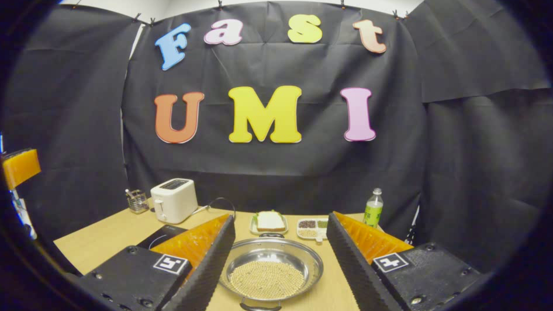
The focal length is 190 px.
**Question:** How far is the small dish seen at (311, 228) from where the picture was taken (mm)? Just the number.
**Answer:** 676

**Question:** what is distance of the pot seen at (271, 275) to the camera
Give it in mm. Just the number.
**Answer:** 419

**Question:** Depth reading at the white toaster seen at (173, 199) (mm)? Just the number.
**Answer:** 632

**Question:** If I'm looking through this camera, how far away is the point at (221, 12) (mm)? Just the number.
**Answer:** 831

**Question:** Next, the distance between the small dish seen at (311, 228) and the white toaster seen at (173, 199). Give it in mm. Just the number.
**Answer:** 547

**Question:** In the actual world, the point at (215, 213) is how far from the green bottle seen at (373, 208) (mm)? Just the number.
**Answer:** 670

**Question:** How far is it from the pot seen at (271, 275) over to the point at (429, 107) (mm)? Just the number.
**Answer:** 1110

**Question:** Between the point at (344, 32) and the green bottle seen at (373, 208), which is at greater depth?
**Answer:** point at (344, 32)

